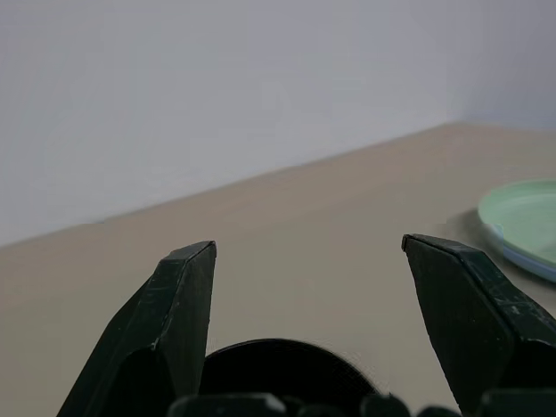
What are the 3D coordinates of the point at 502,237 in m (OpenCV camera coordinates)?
(0.214, 0.028, 0.334)

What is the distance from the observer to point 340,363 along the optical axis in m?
0.161

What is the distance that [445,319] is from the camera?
3.16 inches

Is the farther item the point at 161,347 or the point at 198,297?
the point at 198,297

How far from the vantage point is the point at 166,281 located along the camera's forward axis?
0.071 metres

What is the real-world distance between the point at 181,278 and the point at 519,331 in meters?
0.062

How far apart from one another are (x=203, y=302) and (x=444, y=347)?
58mm

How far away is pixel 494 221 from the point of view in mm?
385

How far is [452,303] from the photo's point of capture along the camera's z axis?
3.04 inches

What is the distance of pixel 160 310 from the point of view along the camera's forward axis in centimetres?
6.4

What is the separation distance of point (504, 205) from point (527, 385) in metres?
0.415

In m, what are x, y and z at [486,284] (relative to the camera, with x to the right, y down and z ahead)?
(0.041, 0.015, 0.068)

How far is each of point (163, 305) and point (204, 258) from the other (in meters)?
0.025

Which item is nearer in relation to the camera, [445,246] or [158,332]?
[158,332]

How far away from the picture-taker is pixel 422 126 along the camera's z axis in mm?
797

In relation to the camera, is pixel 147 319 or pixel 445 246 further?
pixel 445 246

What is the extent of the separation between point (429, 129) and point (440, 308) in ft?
2.588

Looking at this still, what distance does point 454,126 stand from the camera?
2.575ft

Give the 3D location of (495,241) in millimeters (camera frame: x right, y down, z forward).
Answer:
(215, 32, 345)

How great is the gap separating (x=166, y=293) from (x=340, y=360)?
118mm

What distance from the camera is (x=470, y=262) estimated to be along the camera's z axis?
7.5 cm
